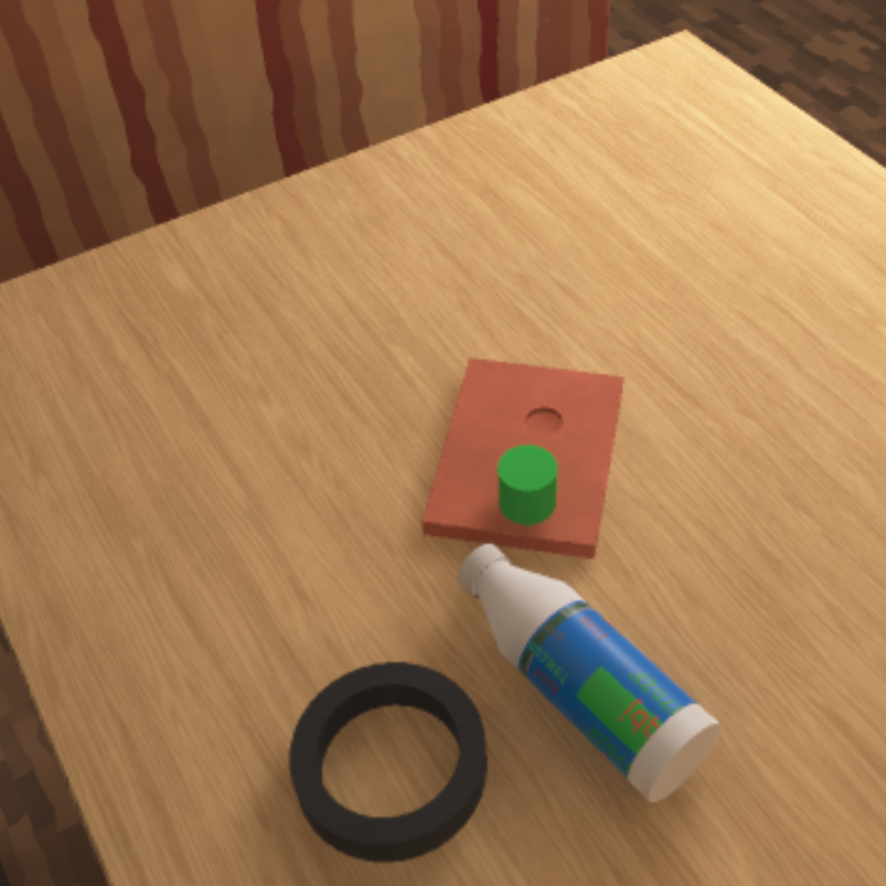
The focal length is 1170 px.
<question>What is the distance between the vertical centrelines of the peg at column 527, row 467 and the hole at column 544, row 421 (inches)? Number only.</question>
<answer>2.7</answer>
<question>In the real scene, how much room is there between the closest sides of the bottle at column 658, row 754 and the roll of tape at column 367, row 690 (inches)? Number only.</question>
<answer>1.2</answer>
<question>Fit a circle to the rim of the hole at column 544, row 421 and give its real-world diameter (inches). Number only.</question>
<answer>1.0</answer>
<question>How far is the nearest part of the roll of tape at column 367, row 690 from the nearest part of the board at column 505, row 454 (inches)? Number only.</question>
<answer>4.1</answer>
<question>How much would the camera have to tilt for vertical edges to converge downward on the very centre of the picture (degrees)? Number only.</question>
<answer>41</answer>
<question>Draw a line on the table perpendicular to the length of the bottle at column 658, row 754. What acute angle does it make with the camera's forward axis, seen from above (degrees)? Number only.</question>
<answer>51</answer>
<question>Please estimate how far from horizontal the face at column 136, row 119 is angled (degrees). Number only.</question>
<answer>90</answer>
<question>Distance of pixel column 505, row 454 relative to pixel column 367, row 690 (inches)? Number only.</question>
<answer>6.6</answer>
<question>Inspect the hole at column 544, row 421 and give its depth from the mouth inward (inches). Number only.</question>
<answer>0.2</answer>
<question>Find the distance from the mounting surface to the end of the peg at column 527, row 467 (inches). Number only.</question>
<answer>1.3</answer>
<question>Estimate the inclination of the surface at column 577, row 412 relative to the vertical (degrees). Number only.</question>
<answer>90</answer>
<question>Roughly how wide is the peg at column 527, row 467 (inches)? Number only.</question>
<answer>1.4</answer>
